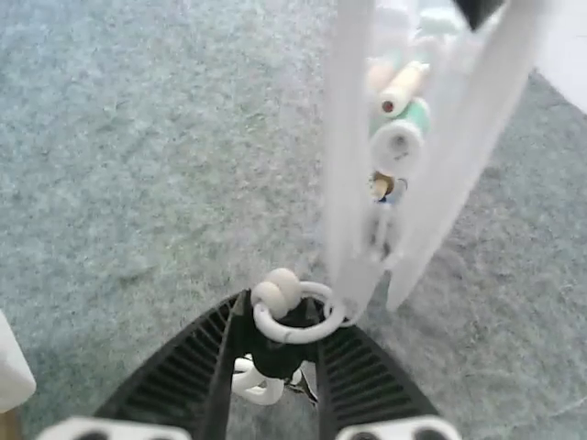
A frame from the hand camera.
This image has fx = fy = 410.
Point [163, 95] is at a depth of 25.6 cm.
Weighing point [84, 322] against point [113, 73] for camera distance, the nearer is point [84, 322].
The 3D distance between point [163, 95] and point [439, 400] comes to 23.2 cm.
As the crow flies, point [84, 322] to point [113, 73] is 15.3 cm.
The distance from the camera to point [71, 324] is 19.0 cm.
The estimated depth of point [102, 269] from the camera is 20.4 cm.
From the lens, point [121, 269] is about 20.6 cm away.
